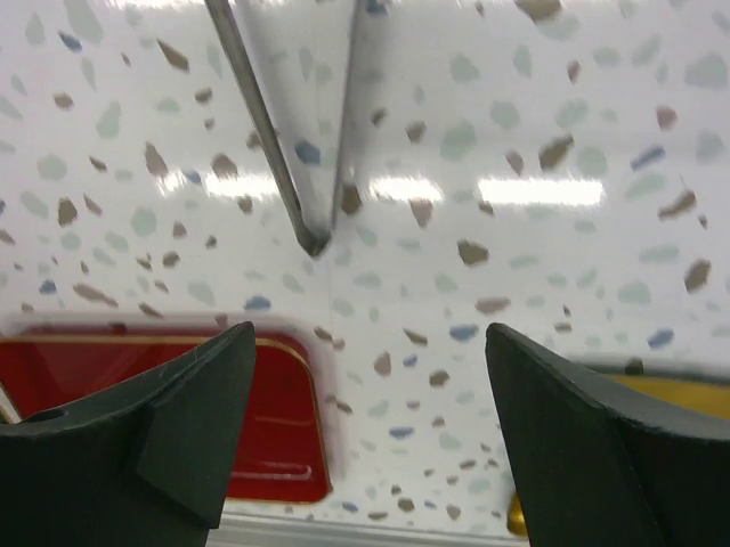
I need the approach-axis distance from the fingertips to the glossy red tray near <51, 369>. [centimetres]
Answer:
I'd say 8.3 centimetres.
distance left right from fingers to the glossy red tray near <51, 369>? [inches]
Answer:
Roughly 9.7 inches left for the glossy red tray near <51, 369>.
